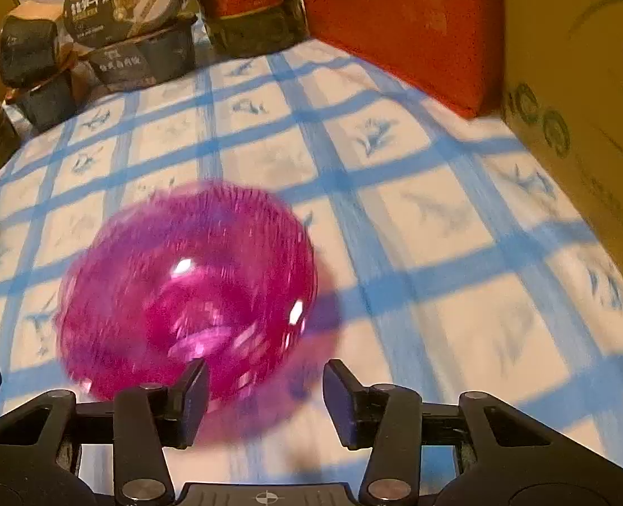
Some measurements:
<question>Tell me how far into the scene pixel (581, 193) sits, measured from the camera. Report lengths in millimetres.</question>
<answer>294 millimetres</answer>
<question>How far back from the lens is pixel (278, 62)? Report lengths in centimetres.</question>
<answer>54.1 centimetres</answer>
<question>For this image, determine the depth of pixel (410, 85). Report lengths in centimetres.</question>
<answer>45.0 centimetres</answer>
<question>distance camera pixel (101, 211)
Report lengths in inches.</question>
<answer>15.7 inches</answer>
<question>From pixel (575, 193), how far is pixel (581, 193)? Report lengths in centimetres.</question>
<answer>1.0 centimetres</answer>
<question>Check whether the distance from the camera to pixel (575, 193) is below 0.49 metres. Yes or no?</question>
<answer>yes</answer>
